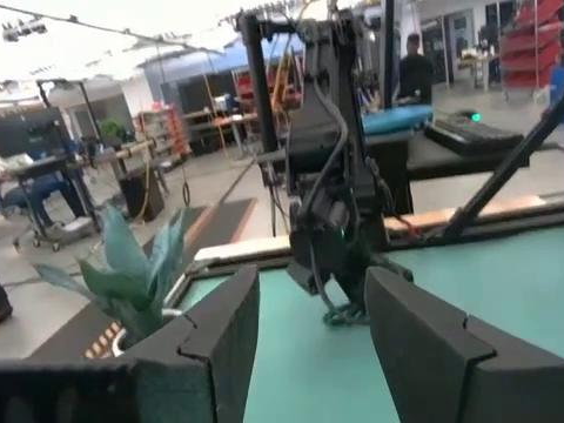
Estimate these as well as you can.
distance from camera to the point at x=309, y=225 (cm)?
Around 43.0 centimeters.
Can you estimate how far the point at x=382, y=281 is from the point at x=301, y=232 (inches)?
Around 13.4 inches.
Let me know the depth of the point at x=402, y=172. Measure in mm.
Around 1467 millimeters.
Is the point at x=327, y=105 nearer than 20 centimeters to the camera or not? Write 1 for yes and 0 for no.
0
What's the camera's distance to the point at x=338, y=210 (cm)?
Around 43.8 centimeters.
